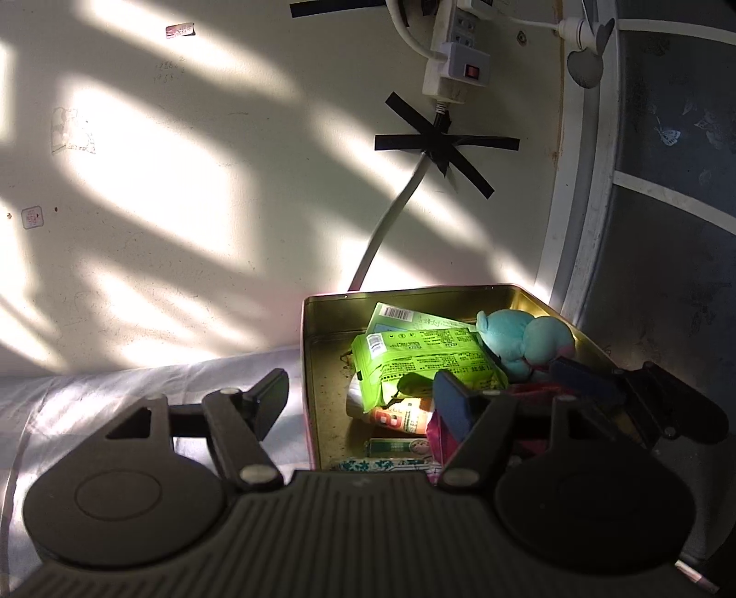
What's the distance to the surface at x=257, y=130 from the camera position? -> 32.0cm
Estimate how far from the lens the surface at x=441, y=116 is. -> 37.2cm
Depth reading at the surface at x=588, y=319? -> 53.6cm
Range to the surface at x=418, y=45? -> 27.0cm
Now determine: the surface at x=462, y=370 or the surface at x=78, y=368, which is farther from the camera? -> the surface at x=78, y=368
